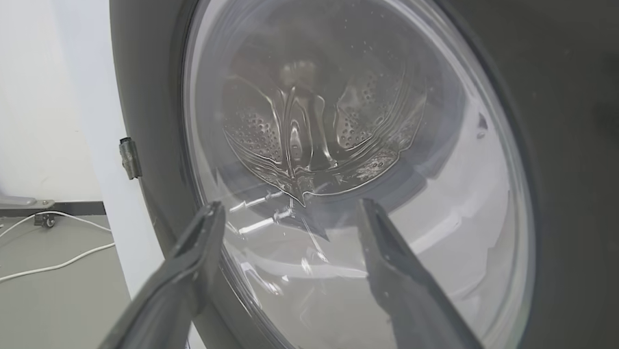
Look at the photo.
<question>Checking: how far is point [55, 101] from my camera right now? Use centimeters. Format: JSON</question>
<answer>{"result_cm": 92.6}</answer>
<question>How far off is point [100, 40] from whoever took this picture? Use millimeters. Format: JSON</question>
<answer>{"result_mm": 347}</answer>
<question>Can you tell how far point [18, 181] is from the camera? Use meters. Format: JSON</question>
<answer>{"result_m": 1.017}</answer>
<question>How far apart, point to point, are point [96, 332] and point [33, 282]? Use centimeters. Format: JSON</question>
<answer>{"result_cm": 29.0}</answer>
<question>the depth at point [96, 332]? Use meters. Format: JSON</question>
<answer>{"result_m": 0.682}</answer>
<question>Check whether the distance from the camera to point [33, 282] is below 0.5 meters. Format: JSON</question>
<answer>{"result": false}</answer>
